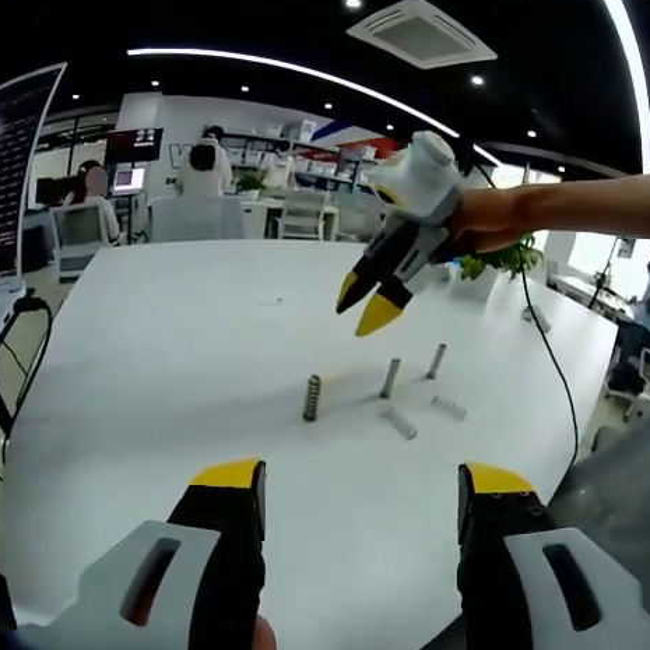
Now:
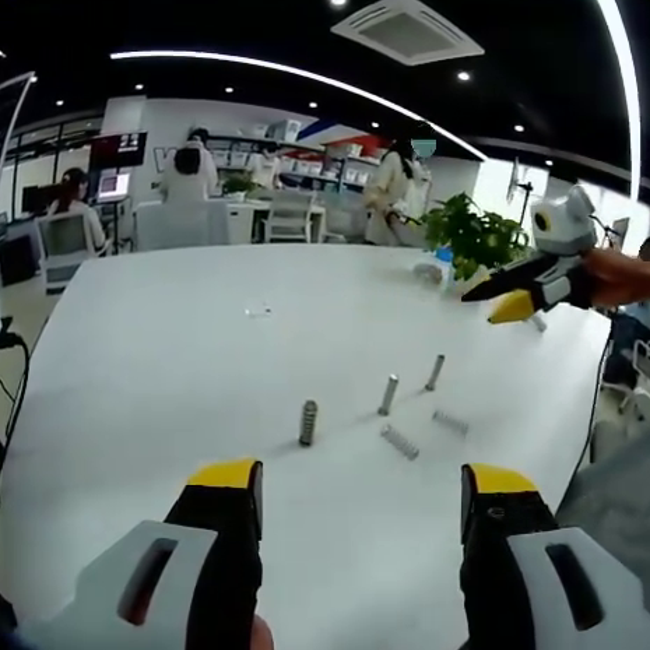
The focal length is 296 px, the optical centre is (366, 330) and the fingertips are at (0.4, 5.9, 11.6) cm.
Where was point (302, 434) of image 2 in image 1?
[306, 408]
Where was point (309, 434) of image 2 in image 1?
[313, 408]
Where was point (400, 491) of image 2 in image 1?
[397, 467]
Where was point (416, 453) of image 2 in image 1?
[414, 433]
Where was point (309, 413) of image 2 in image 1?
[314, 387]
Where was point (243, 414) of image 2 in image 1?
[251, 391]
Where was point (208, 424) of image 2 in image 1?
[217, 400]
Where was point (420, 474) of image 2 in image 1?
[418, 454]
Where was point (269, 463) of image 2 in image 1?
[272, 446]
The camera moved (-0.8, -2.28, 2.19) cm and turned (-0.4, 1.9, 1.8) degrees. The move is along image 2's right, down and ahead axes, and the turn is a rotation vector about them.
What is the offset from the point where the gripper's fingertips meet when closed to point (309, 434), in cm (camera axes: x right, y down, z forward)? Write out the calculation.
Match in image 1: (313, 408)
Lens distortion: too large to triangulate
Depth by eye ≈ 29.1 cm
Right of the camera ≈ -5.9 cm
Down from the camera ≈ 10.8 cm
Offset = (right, down, depth) - fingertips = (-5.9, 10.8, 29.1) - (0.4, 5.9, 11.6) = (-6.3, 4.9, 17.5) cm
If I closed now, would that point be between the fingertips? no
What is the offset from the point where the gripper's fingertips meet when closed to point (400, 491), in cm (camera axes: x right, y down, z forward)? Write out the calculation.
Match in image 1: (397, 467)
Lens distortion: too large to triangulate
Depth by eye ≈ 26.6 cm
Right of the camera ≈ 3.4 cm
Down from the camera ≈ 16.3 cm
Offset = (right, down, depth) - fingertips = (3.4, 16.3, 26.6) - (0.4, 5.9, 11.6) = (3.0, 10.4, 15.0) cm
If I closed now, would that point be between the fingertips? no
